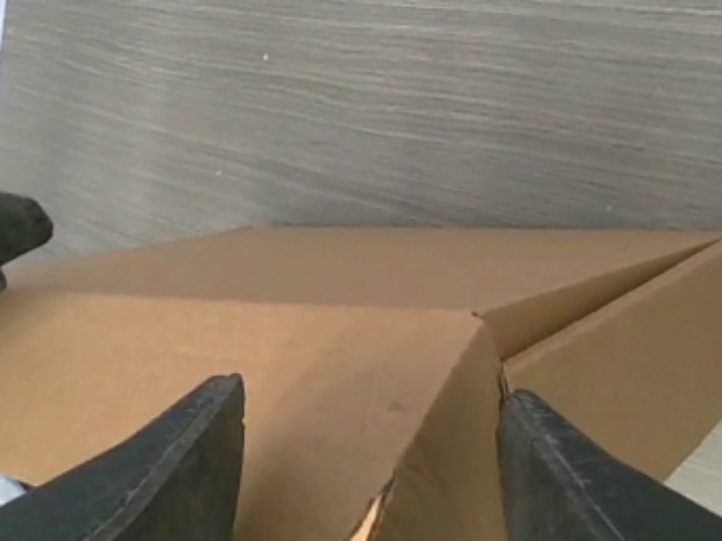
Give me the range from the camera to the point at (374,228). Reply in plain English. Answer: The range from the camera to the point at (374,228) is 41.7 centimetres.
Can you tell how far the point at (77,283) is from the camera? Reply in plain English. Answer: In camera coordinates, the point at (77,283) has a depth of 25.6 centimetres.
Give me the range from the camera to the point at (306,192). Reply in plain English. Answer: The point at (306,192) sits 44.8 centimetres from the camera.
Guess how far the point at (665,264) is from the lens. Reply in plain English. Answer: The picture puts the point at (665,264) at a depth of 24.2 centimetres.
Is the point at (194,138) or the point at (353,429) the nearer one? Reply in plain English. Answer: Of the point at (353,429) and the point at (194,138), the one nearer the lens is the point at (353,429).
